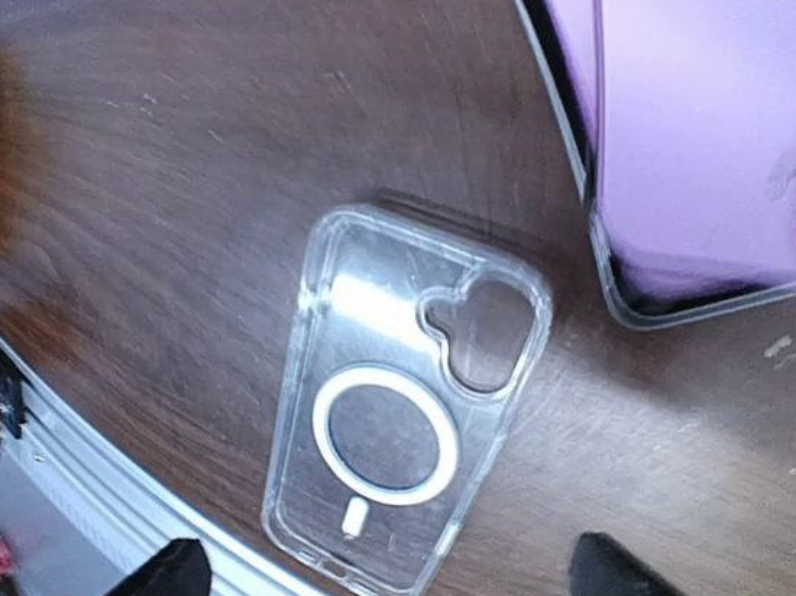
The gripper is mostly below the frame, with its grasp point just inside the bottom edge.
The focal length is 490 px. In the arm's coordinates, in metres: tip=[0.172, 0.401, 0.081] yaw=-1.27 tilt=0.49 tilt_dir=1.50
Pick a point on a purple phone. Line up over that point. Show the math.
Purple phone: at (715, 142)
Where the gripper would land: (482, 434)
Offset right in the image ≈ 0.055 m
Offset up in the image ≈ 0.087 m
Image right, in the arm's axes = (cos(yaw), sin(yaw)) = (cos(-1.27), sin(-1.27)) = (0.296, -0.955)
Image up, in the arm's axes = (-sin(yaw), cos(yaw)) = (0.955, 0.296)
Move = offset right * image right + offset up * image up = 0.055 * (0.296, -0.955) + 0.087 * (0.955, 0.296) = (0.099, -0.027) m
New position = tip + move = (0.172, 0.401) + (0.099, -0.027) = (0.271, 0.374) m
Length of the move = sqrt(0.099^2 + (-0.027)^2) = 0.103 m
Lined up to begin with (within 0.02 m)? 0.103 >= 0.02, so no
